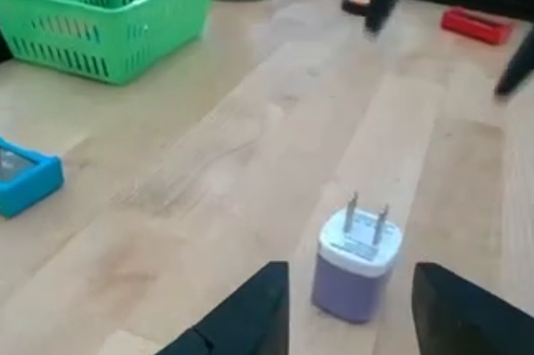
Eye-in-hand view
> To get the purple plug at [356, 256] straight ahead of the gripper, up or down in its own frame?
Down.
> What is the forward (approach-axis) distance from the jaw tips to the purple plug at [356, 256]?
About 0.081 m.
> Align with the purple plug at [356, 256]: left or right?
Right.
